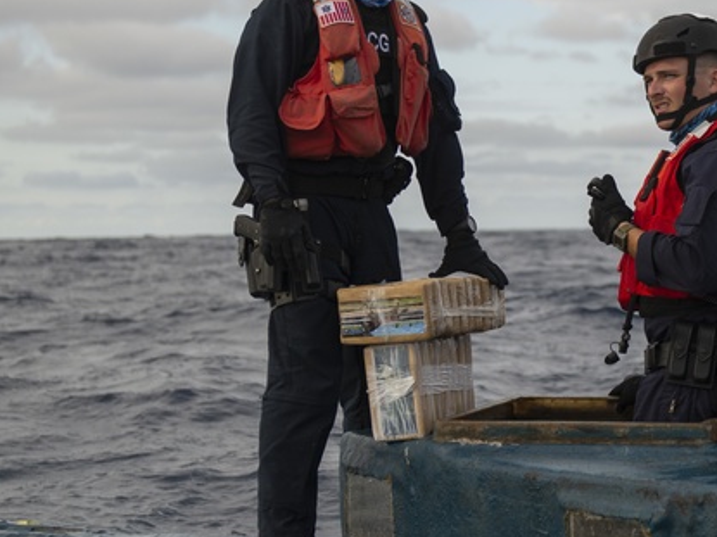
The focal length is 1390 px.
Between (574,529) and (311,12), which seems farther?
(311,12)

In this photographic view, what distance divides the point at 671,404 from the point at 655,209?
0.56 m

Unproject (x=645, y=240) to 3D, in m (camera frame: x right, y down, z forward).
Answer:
(0.79, -0.08, 3.77)

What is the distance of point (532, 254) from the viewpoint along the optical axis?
53.5m

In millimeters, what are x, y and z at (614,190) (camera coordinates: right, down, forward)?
(741, -226, 3988)

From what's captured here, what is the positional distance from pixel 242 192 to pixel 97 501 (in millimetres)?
5029

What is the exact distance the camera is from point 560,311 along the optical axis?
24506 millimetres

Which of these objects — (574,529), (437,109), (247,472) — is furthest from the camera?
(247,472)

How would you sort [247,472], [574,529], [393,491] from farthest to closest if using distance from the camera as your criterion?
[247,472] > [393,491] > [574,529]

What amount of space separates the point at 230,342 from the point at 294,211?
52.0ft

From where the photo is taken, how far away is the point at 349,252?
4443 millimetres

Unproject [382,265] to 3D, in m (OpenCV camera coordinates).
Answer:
(0.08, -0.01, 4.51)

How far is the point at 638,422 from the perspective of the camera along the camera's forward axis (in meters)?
3.77

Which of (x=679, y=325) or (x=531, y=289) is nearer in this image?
(x=679, y=325)

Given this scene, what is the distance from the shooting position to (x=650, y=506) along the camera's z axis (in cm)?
314

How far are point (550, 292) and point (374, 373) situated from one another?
998 inches

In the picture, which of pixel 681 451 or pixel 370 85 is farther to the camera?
pixel 370 85

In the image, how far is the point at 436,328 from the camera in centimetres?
391

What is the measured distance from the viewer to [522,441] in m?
3.78

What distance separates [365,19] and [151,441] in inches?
286

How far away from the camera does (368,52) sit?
4.35 m

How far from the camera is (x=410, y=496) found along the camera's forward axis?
3.94 meters

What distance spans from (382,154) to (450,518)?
129 centimetres
